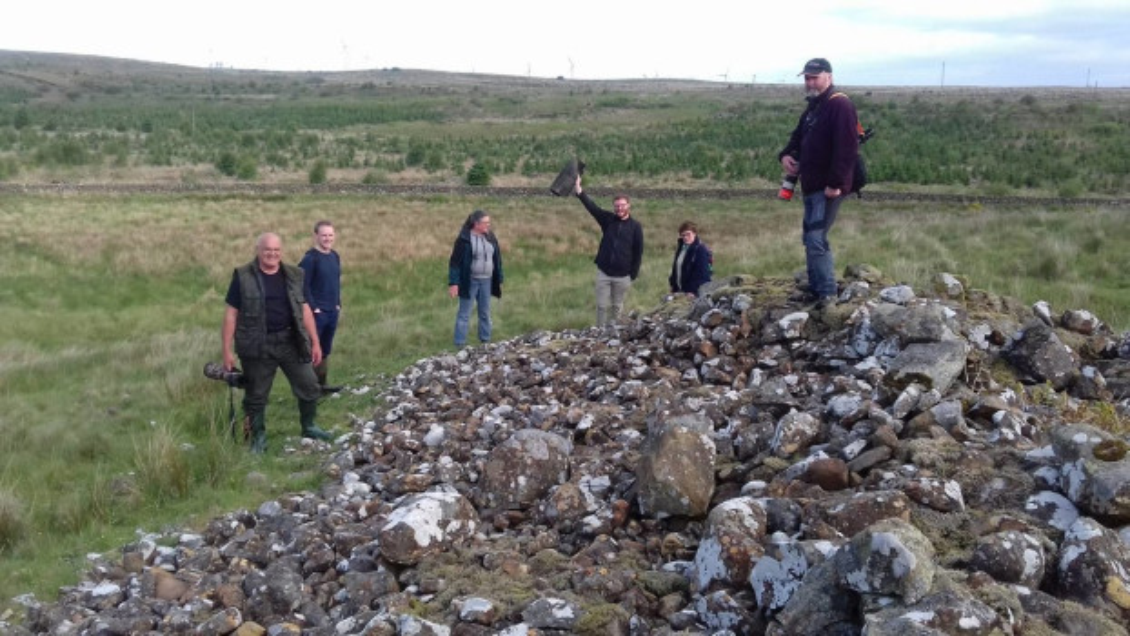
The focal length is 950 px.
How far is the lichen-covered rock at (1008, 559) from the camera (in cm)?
386.3
